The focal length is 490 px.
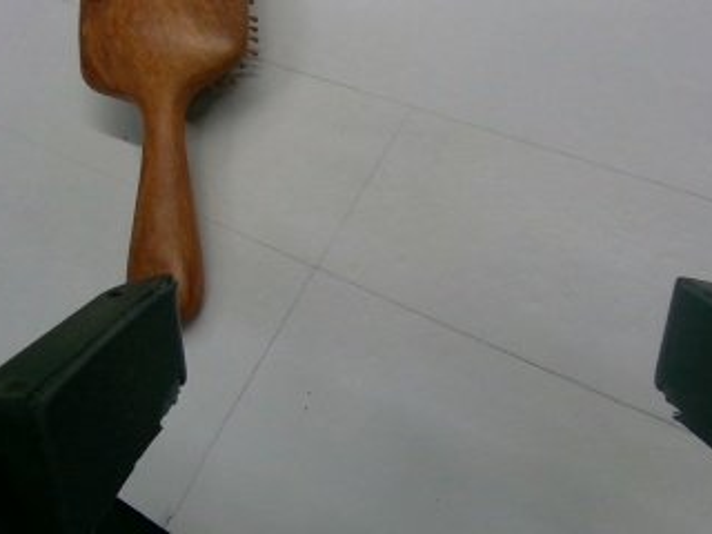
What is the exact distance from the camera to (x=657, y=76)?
0.220m

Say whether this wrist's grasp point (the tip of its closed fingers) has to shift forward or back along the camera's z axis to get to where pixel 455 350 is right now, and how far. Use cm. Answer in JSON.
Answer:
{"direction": "forward", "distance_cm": 7.0}

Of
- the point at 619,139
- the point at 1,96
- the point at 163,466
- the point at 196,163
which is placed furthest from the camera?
the point at 1,96

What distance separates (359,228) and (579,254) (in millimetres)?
91

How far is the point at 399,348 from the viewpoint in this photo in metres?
0.186

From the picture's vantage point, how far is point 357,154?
225 mm

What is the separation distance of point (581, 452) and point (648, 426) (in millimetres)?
25

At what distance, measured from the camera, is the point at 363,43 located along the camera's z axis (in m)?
0.254

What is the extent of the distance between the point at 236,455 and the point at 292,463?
0.021 metres

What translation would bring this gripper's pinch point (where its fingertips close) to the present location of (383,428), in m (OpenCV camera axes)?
(-0.003, 0.052, 0.063)

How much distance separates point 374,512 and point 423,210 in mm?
119

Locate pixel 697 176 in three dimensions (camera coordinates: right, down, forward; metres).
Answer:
(0.143, -0.038, 0.197)

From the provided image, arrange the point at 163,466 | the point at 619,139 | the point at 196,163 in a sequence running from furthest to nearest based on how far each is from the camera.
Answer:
1. the point at 196,163
2. the point at 619,139
3. the point at 163,466

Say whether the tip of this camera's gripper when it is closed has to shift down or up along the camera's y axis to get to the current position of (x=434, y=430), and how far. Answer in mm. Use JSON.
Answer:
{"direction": "down", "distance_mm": 52}

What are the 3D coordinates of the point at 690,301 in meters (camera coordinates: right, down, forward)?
(0.058, 0.006, 0.082)

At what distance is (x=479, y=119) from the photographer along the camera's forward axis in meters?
0.224

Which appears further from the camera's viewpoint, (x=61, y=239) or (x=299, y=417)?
(x=61, y=239)

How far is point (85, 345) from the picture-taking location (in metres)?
0.067

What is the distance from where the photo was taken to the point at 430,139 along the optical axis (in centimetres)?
22.3

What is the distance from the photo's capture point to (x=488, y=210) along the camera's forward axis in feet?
0.670

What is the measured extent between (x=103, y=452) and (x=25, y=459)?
0.012 m

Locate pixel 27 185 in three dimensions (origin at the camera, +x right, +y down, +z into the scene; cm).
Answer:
(-16.3, -4.0, 24.5)

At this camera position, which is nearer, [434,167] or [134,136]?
[434,167]

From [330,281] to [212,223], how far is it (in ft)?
0.207

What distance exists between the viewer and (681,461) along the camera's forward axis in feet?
0.513

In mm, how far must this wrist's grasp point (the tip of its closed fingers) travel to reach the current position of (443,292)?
83

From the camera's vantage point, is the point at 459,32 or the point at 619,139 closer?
the point at 619,139
